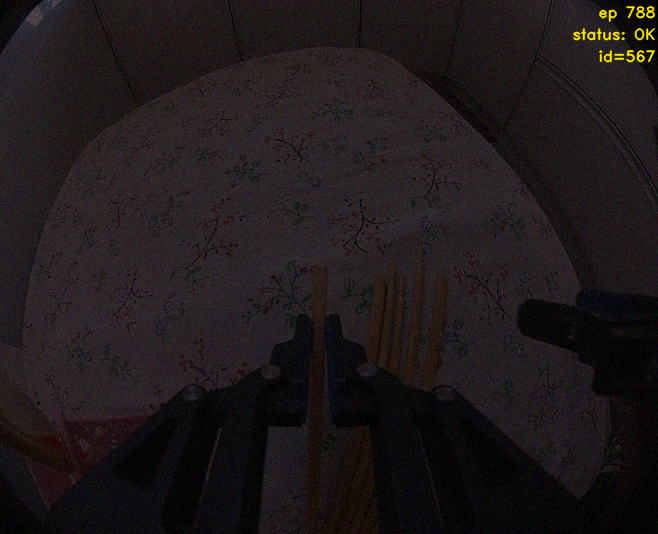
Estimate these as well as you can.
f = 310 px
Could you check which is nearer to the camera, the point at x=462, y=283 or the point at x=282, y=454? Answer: The point at x=282, y=454
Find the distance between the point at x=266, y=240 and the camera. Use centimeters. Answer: Approximately 17.8 centimetres
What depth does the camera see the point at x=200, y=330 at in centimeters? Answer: Approximately 14.7 centimetres
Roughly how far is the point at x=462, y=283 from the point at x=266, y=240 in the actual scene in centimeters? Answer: Approximately 14.2 centimetres
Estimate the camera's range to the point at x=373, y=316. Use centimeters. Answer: Approximately 14.6 centimetres
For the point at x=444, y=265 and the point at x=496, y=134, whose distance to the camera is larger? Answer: The point at x=496, y=134
